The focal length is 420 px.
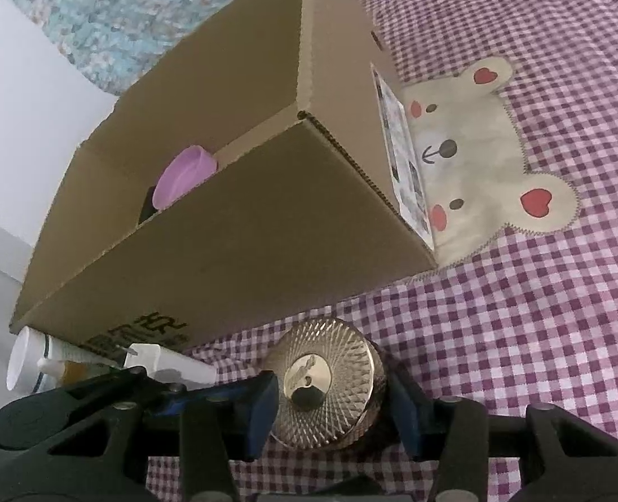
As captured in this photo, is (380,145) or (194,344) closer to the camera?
(380,145)

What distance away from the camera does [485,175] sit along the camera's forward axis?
0.690 ft

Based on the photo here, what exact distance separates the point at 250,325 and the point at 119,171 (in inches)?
10.58

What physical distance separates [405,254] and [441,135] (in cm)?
9.6

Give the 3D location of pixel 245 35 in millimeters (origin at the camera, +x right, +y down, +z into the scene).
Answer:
(-53, -173, 307)

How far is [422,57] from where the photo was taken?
292 mm

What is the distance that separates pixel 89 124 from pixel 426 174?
102.0cm

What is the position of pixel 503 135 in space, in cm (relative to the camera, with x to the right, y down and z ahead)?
(10.8, -6.7, 21.5)

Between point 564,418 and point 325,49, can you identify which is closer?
point 564,418

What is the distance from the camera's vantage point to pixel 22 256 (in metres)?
0.83

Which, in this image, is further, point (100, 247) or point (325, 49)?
point (100, 247)

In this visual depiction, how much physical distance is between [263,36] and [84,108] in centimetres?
89.0

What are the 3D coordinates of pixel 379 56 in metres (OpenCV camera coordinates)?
(0.045, -0.131, 0.261)

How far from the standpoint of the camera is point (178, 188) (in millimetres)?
406

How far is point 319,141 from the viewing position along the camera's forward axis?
5.30 inches

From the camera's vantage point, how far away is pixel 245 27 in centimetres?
30.1

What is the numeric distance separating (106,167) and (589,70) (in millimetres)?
434

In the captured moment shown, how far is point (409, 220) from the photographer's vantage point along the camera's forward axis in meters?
0.18

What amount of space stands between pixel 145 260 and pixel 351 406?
119 millimetres

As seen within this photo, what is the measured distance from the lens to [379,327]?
0.21m

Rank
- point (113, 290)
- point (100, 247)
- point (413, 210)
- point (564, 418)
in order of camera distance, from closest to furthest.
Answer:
point (564, 418)
point (413, 210)
point (113, 290)
point (100, 247)

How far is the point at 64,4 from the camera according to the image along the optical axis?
84.4cm

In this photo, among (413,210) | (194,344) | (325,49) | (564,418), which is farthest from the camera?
(194,344)
